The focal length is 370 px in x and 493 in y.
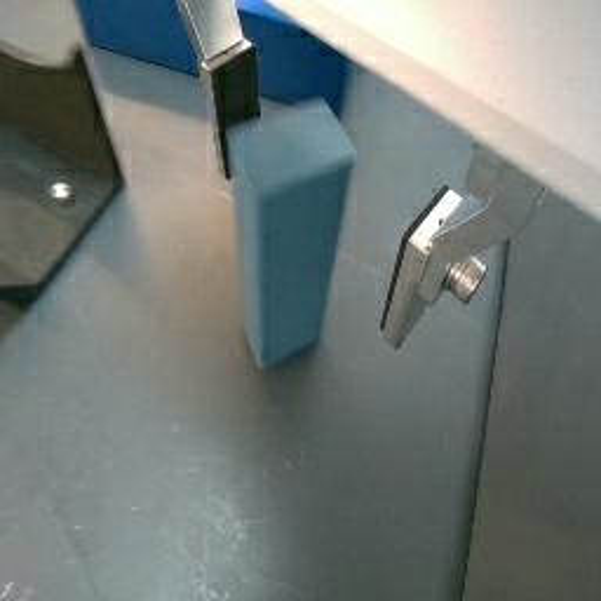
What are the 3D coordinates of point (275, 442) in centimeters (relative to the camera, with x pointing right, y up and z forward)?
(-0.9, -5.4, 18.7)

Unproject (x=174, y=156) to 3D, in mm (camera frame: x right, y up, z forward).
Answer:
(-87, 79, 267)

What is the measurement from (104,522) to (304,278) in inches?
4.90

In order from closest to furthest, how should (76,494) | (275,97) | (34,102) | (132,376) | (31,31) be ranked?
(76,494) → (132,376) → (34,102) → (275,97) → (31,31)

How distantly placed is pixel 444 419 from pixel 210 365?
0.424 feet

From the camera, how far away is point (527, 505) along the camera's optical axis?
157 mm

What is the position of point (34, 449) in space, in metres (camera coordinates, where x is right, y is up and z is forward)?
(-0.127, -0.055, 0.178)

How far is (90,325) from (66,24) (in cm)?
24.9

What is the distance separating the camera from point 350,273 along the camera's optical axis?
0.23 m

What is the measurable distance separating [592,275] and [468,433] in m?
0.09

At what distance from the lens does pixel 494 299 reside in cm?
23.1

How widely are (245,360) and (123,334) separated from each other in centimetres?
7.0

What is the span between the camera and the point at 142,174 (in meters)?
0.26

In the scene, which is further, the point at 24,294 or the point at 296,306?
the point at 24,294

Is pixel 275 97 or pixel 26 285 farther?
pixel 275 97

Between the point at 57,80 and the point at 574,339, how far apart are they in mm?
296

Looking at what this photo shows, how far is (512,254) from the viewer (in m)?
0.23

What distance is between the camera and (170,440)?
0.18 meters

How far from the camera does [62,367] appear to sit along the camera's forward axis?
19.6cm

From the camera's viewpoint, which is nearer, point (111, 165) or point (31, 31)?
point (111, 165)

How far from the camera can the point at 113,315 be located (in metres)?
0.21

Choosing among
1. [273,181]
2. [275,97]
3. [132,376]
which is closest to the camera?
[273,181]

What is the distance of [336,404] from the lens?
0.20 m
